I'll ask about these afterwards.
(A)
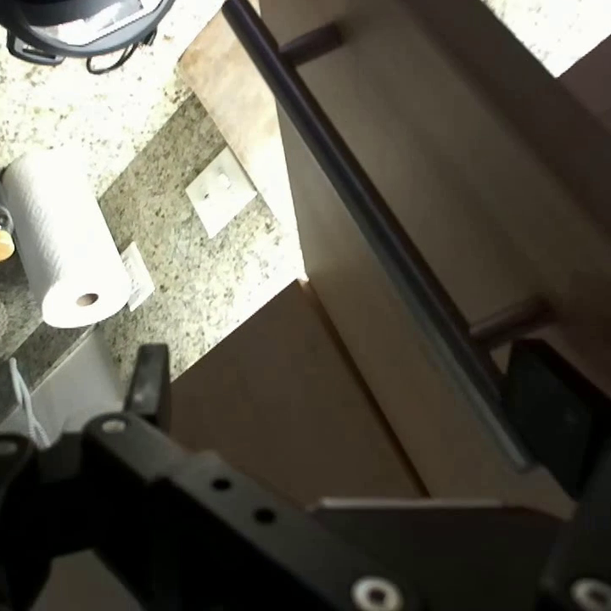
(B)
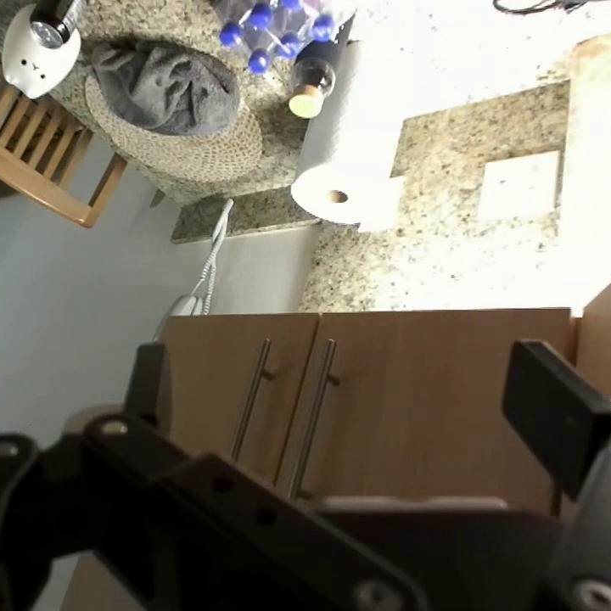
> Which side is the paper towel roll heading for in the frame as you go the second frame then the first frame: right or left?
left
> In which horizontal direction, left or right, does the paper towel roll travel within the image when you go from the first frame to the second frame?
right
